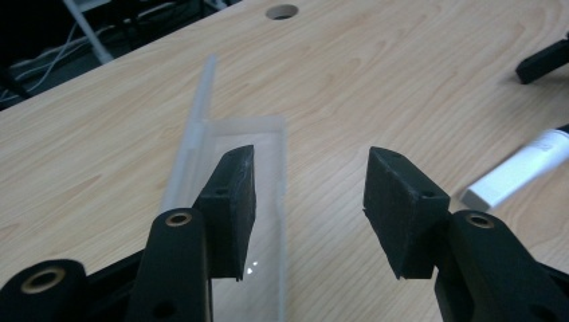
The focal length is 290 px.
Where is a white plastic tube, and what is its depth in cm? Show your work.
Location: (544, 153)
Edge pixels: (511, 157), (528, 181)
Size in the image = sqrt((528 - 511)**2 + (181 - 157)**2) = 29 px
Actual size ~ 1.9 cm
Distance = focal length * actual size / size in the image = 290 * 1.9 / 29 = 19.0 cm
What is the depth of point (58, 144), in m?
0.307
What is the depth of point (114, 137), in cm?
30.3
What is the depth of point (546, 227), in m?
0.195
